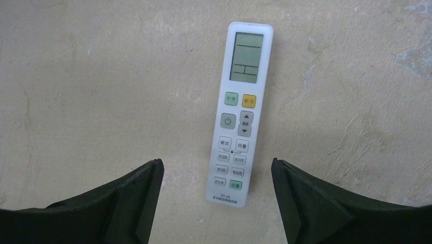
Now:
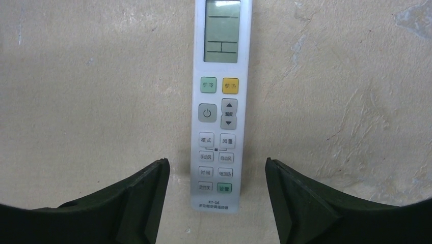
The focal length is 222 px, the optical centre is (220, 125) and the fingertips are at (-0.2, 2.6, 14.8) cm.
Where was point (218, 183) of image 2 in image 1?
[230, 180]
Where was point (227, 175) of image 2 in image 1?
[239, 174]
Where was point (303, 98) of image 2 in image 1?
[309, 117]
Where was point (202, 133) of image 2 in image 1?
[222, 137]
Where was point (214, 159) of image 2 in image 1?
[230, 160]
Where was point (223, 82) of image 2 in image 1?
[243, 97]
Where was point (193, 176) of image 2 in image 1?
[210, 172]
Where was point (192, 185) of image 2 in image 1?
[209, 179]
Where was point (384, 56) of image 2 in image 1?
[383, 88]
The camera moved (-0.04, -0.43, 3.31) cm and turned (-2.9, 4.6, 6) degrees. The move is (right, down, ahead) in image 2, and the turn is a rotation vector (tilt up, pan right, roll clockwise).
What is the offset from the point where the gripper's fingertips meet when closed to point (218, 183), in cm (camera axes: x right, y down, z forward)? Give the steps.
Match in image 1: (230, 180)
Lens distortion: small
Corrected for the turn = (230, 180) rotated by (2.9, -4.6, -6) degrees = (217, 168)
Disparity in y = 168 − 183 = -15 px
Pixels from centre = 168 − 125 = 43 px
Depth = (focal length × move down − pixels from centre × move ahead) ÷ disparity = (222 × (-0.43) − 43 × 3.31) ÷ (-15) = (-95.46 − 142.33) ÷ (-15) = -237.79 ÷ (-15) = 15.9 cm
Right of the camera = (x − centre x) × depth ÷ focal length = (218 − 220) × 15.9 ÷ 222 = -0.1 cm
Down from the camera = (y − centre y) × depth ÷ focal length = (183 − 125) × 15.9 ÷ 222 = 4.2 cm
From the fingertips = (right, down, depth) − fingertips = (-0.1, 4.2, 15.9) − (-0.2, 2.6, 14.8) = (0.1, 1.6, 1.1) cm
If I closed now, would that point be between the fingertips? no
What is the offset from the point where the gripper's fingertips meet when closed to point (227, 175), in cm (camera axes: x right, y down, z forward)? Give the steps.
Match in image 1: (239, 174)
Lens distortion: small
Corrected for the turn = (239, 174) rotated by (2.9, -4.6, -6) degrees = (225, 161)
Disparity in y = 161 − 175 = -14 px
Pixels from centre = 161 − 125 = 36 px
Depth = (focal length × move down − pixels from centre × move ahead) ÷ disparity = (222 × (-0.43) − 36 × 3.31) ÷ (-14) = (-95.46 − 119.16) ÷ (-14) = -214.62 ÷ (-14) = 15.3 cm
Right of the camera = (x − centre x) × depth ÷ focal length = (227 − 220) × 15.3 ÷ 222 = 0.5 cm
Down from the camera = (y − centre y) × depth ÷ focal length = (175 − 125) × 15.3 ÷ 222 = 3.4 cm
From the fingertips = (right, down, depth) − fingertips = (0.5, 3.4, 15.3) − (-0.2, 2.6, 14.8) = (0.7, 0.8, 0.5) cm
If I closed now, would that point be between the fingertips? yes
